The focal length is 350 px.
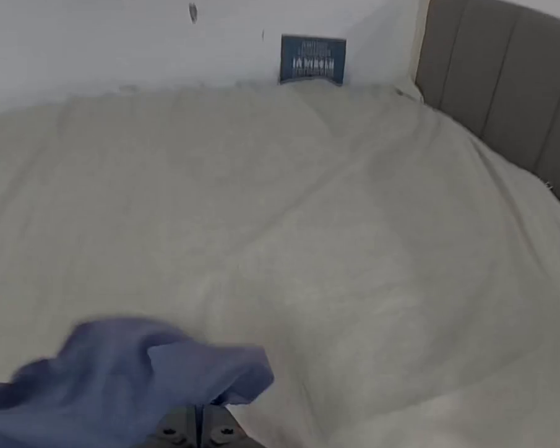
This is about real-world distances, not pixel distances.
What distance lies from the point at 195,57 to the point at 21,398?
854 millimetres

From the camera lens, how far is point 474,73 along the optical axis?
0.62 meters

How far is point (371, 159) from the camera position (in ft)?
1.64

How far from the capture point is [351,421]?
0.722 ft

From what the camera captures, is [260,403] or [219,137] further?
[219,137]

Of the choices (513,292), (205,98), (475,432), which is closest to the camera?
(475,432)

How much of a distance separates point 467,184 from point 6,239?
601mm

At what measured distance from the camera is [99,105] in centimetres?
67.1

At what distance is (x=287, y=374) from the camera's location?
0.24m

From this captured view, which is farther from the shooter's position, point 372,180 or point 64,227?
point 372,180

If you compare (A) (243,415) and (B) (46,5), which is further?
(B) (46,5)

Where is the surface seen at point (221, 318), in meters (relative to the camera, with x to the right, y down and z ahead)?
(-0.046, 0.076, 0.273)

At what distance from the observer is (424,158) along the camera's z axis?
0.52 meters

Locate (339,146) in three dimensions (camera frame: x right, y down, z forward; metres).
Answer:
(0.093, -0.118, 0.531)

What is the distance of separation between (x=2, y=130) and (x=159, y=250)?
56.9 cm

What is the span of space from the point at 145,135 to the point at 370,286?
0.42 meters

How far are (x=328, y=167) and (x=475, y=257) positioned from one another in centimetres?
22.0

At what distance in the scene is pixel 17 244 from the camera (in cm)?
31.1

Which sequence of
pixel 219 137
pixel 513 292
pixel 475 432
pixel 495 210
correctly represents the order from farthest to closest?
pixel 219 137 > pixel 495 210 > pixel 513 292 > pixel 475 432

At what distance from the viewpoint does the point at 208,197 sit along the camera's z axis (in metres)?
0.40

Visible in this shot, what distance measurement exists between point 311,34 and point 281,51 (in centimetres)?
9.2

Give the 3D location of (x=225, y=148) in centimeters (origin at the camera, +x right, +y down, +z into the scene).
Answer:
(-7.7, -11.2, 50.6)

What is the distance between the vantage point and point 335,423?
218 mm
